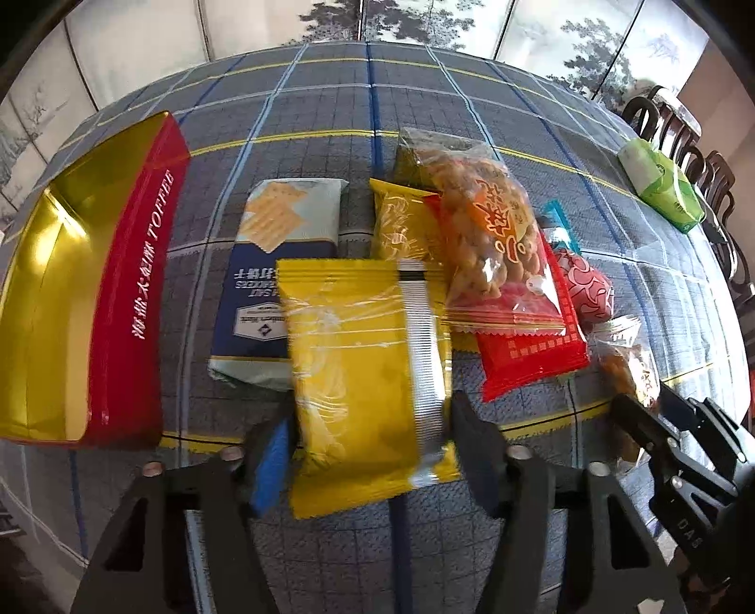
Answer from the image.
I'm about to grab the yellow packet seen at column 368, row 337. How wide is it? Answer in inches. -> 2.2 inches
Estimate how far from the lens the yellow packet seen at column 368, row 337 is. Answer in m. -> 0.104 metres
